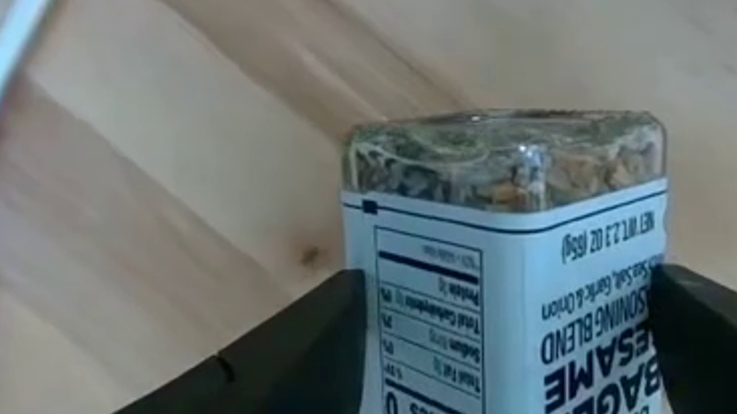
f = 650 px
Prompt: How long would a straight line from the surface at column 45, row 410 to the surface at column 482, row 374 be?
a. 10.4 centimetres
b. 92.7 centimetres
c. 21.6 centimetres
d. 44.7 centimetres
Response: a

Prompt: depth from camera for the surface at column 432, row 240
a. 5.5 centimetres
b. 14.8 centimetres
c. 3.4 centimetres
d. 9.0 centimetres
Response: d

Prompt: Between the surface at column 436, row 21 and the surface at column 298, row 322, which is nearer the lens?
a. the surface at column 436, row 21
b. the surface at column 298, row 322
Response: b

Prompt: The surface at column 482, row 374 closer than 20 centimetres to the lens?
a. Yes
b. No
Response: a

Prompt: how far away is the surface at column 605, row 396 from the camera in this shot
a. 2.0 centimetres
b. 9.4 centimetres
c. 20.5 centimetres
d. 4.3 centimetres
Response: b

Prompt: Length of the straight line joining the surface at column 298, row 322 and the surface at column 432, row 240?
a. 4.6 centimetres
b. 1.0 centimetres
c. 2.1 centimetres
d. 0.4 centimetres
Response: c

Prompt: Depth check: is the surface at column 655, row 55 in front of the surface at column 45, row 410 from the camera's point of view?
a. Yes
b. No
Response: a

